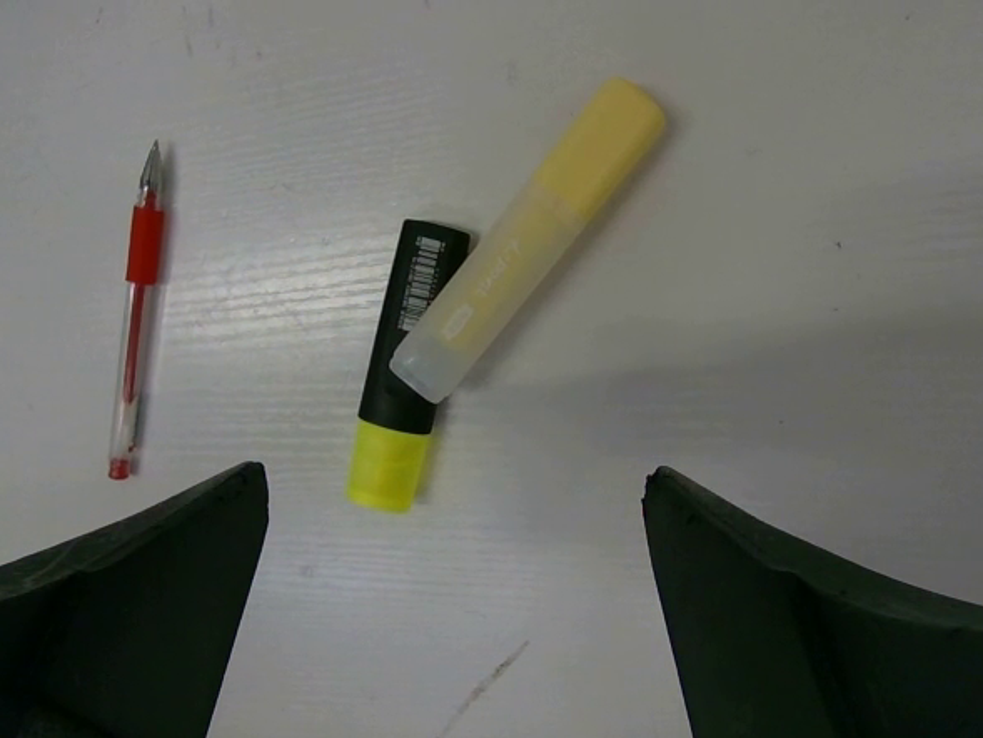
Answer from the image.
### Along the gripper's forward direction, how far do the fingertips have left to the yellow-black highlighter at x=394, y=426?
0.061 m.

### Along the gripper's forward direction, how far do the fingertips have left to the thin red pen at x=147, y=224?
0.128 m.

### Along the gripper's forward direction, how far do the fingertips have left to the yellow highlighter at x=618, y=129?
0.110 m.

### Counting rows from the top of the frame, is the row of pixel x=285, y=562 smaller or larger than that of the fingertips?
Larger.

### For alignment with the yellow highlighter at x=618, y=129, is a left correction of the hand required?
No.

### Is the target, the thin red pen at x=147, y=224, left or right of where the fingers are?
Left.

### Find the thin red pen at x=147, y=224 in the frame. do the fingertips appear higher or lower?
Lower.

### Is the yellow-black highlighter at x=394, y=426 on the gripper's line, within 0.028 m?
No.

